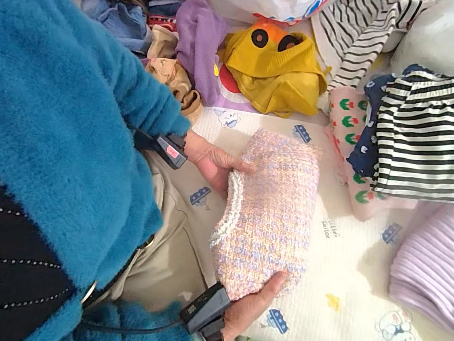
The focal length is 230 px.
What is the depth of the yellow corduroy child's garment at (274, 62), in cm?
56.9
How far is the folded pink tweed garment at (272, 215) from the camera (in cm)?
41.2
